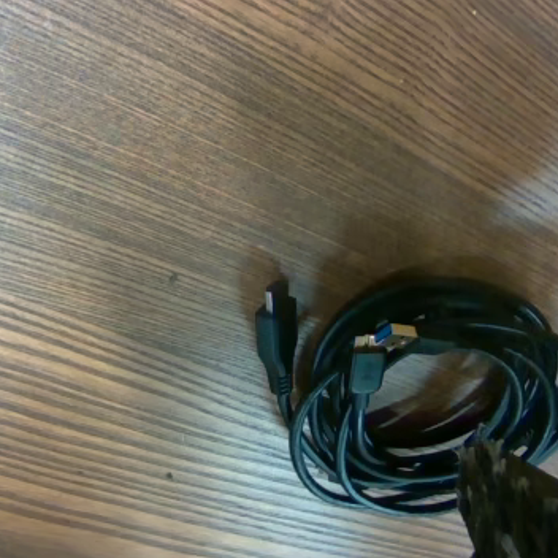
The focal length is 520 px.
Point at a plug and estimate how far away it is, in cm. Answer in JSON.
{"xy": [276, 313], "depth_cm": 20.7}
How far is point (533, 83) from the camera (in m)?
0.197
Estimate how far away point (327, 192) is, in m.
0.202
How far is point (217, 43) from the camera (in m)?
0.170
